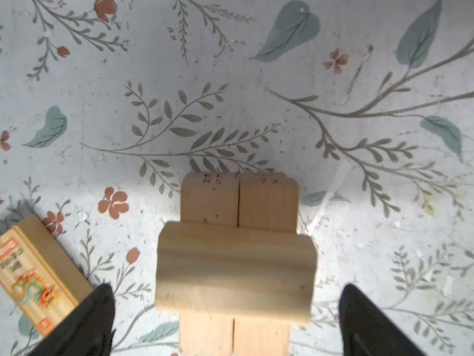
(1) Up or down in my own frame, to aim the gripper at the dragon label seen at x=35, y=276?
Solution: down
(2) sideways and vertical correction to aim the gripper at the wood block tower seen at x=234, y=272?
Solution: right by 0.3 cm, then up by 0.1 cm
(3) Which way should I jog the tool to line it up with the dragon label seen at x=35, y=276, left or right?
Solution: left
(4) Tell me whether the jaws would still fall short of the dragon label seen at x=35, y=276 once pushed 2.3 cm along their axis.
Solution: yes
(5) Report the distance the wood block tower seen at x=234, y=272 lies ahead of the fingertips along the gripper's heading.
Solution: 0.9 cm
